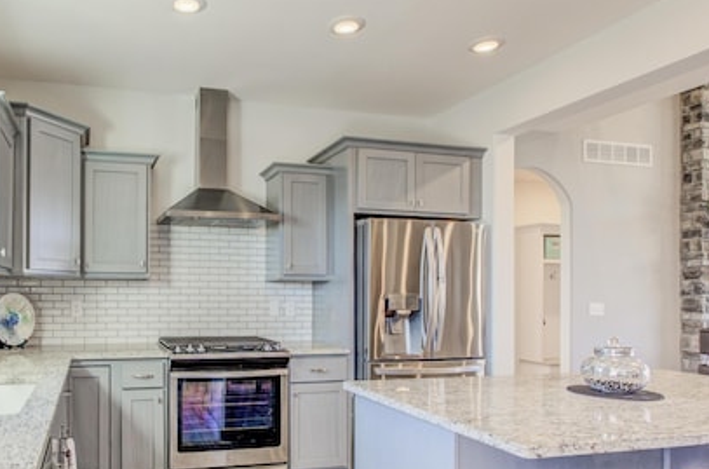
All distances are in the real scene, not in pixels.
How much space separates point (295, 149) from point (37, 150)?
193 cm

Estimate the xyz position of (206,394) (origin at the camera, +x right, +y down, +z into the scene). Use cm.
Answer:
(-93, 101, 358)

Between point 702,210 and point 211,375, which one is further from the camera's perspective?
point 702,210

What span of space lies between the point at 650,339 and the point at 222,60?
4.52 meters

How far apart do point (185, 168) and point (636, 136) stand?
13.5 feet

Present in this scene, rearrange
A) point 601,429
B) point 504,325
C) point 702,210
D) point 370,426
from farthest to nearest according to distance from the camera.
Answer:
point 702,210
point 504,325
point 370,426
point 601,429

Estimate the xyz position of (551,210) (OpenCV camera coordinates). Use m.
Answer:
(2.38, -0.28, 7.68)

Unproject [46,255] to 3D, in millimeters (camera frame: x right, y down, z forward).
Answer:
(-1854, 123, 3372)

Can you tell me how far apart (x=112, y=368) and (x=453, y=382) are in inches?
82.5

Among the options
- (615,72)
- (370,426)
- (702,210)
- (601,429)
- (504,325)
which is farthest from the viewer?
(702,210)

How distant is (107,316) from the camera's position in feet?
13.2

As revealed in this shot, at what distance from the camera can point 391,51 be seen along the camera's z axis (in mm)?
3643

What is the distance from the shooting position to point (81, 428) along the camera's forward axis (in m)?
3.32

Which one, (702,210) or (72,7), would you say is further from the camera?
(702,210)

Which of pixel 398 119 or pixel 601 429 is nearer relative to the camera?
pixel 601 429

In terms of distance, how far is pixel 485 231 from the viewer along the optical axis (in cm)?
435

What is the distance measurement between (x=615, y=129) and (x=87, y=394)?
196 inches

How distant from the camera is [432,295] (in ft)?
13.3

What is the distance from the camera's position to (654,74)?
3178mm

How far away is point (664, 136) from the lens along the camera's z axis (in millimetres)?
6016

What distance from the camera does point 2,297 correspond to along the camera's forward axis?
361cm

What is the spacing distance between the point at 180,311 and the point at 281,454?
129 cm

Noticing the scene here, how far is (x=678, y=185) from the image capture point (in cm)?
602
